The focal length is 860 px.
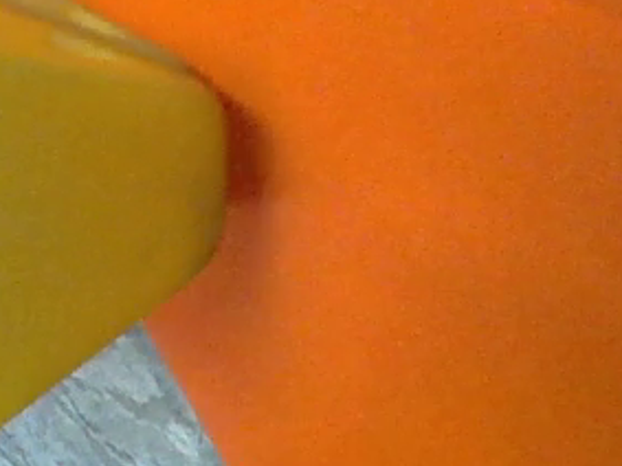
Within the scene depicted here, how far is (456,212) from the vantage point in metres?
0.064

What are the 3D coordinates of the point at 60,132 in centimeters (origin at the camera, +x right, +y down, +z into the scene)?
(-1.7, -0.7, 5.6)

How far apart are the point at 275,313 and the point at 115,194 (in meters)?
0.023

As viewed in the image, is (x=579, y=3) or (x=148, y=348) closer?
(x=579, y=3)

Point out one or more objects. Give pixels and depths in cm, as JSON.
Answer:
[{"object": "sheet", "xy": [500, 146], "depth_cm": 6.0}]

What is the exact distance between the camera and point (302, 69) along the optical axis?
0.069m

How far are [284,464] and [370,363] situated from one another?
0.019 metres

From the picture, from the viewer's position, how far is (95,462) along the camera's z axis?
11.5cm

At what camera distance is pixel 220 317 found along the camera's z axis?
3.34 inches

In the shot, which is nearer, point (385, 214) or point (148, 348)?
point (385, 214)

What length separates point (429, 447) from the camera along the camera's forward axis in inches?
2.87

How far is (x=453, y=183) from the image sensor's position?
0.207 feet

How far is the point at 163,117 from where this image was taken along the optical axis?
0.063 metres

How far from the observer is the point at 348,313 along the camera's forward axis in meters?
0.074

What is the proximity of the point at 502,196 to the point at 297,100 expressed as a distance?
0.019m

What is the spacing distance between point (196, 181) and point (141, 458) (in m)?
0.053

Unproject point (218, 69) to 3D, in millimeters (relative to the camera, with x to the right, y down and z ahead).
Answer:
(-8, -14, 74)
